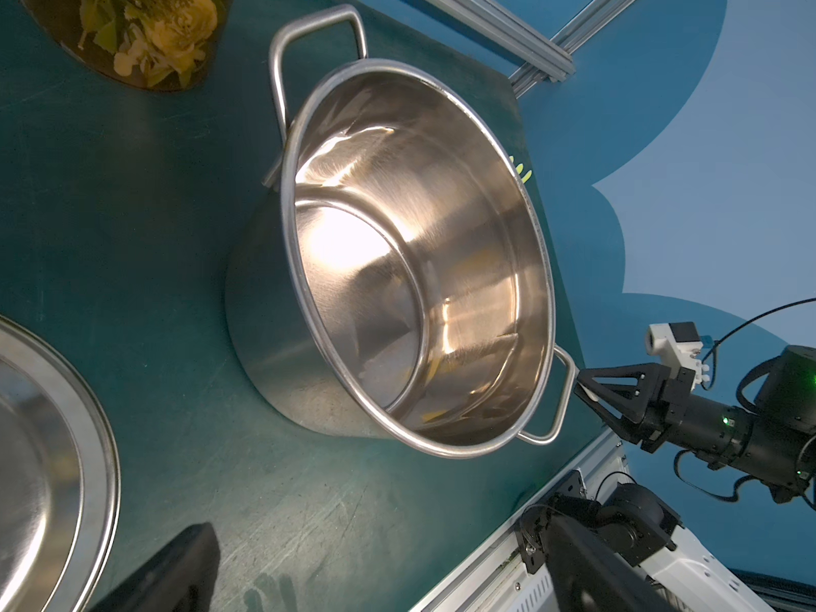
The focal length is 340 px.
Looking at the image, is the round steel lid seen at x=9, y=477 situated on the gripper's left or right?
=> I'd say left.
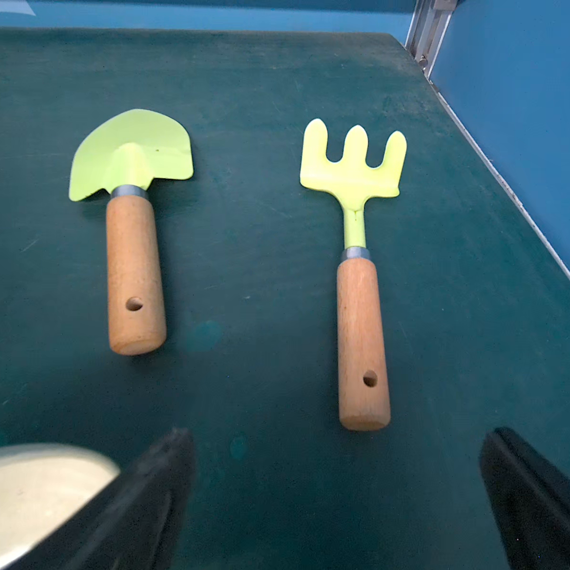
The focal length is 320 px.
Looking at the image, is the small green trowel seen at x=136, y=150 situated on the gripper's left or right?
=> I'd say left.
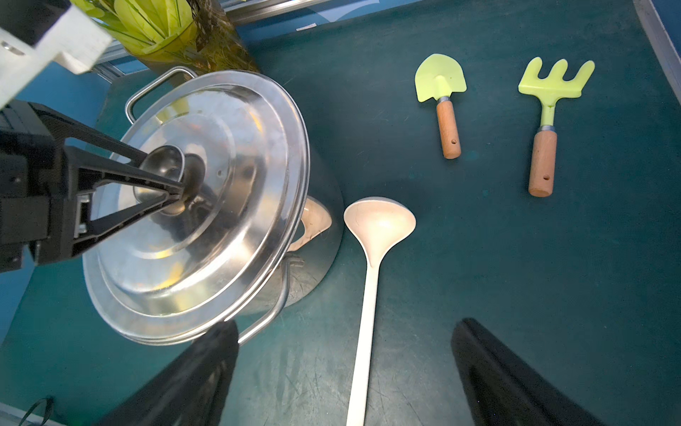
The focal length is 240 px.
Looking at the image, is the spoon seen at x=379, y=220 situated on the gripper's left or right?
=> I'd say right.
